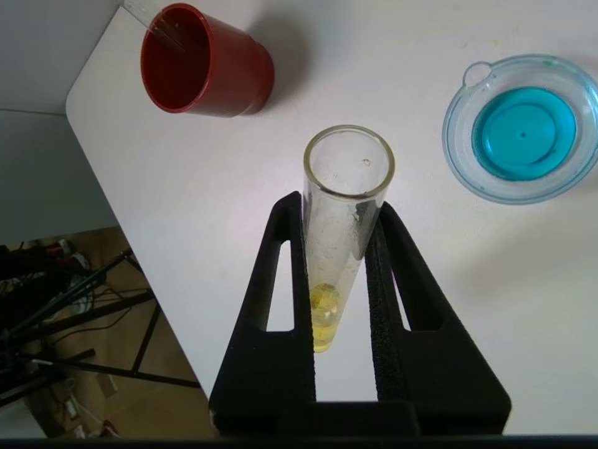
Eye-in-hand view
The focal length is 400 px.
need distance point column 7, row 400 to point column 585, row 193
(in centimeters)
276.2 cm.
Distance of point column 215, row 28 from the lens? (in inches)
11.8 in.
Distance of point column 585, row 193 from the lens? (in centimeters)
26.1 cm.
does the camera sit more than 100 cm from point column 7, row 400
Yes.
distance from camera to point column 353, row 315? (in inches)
14.2 in.
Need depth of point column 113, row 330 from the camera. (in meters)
1.956 m.
